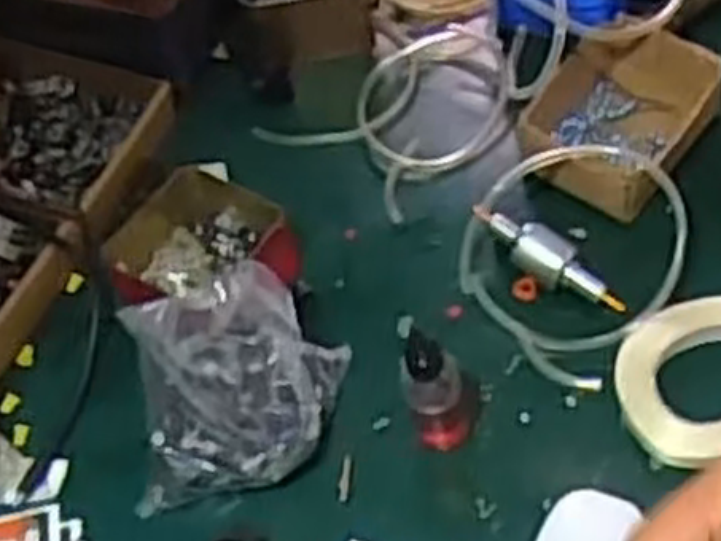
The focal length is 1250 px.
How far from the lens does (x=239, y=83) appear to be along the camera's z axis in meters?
1.001

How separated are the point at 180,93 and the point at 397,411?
323 millimetres

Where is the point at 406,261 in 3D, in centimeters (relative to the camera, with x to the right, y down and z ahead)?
(3.4, -0.6, 88.9)

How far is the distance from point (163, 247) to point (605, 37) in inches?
14.12

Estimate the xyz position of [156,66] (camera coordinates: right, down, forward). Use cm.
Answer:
(-16.4, -16.7, 103.7)

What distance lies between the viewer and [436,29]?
100.8 centimetres

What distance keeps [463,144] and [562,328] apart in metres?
0.177

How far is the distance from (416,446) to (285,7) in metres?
0.374

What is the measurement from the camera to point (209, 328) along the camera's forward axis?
31.14 inches

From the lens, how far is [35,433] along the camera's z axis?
2.798 feet

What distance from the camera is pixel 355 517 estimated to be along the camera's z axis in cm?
77.9

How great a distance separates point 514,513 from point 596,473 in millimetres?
56

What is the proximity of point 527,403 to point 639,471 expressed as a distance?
8.6 centimetres

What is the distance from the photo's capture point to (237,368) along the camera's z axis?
0.794 metres

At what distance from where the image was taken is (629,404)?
78.7 cm

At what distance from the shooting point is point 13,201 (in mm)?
913

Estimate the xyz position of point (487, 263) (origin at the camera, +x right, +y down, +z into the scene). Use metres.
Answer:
(0.090, -0.005, 0.870)

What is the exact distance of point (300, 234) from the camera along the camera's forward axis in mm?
899
